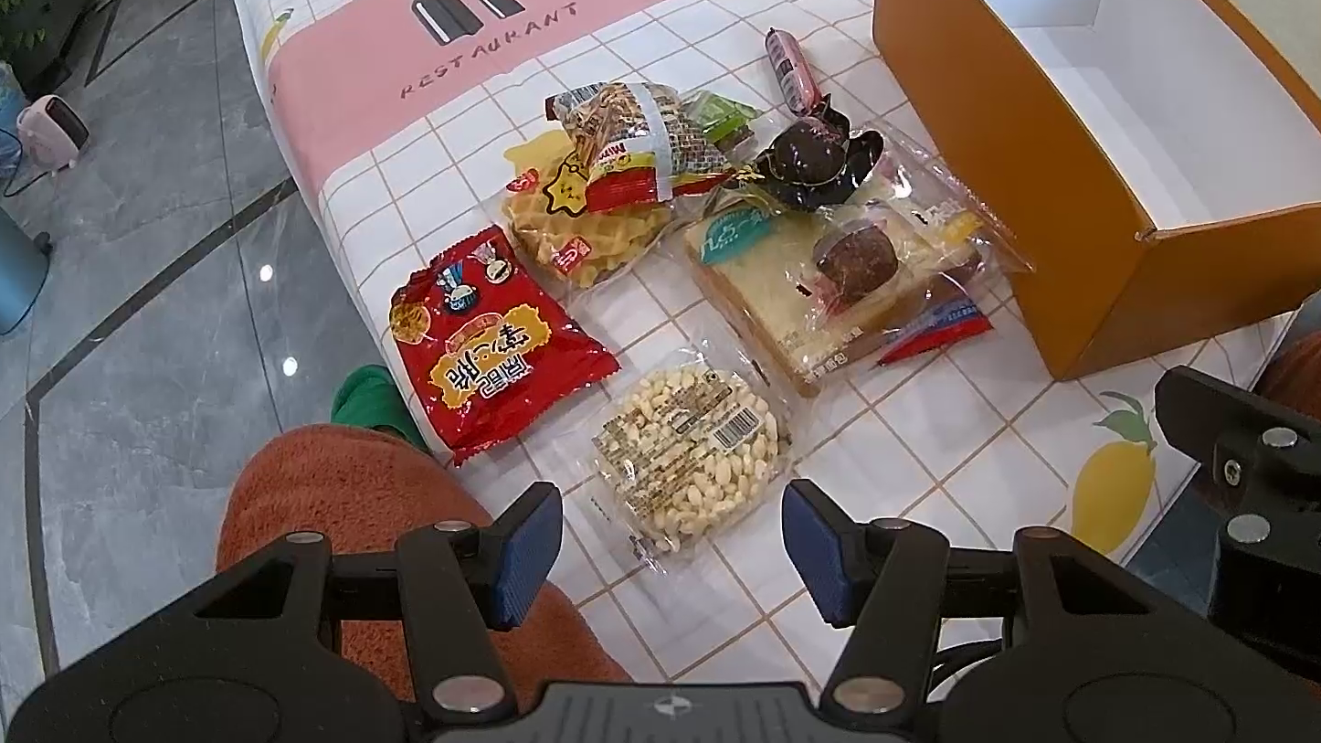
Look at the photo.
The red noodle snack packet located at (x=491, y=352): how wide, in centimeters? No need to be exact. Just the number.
8
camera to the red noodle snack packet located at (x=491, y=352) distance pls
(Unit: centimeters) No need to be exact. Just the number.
32
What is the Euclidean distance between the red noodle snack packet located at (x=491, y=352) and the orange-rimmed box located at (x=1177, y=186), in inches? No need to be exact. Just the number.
17
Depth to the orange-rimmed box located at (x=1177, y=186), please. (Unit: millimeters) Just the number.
355
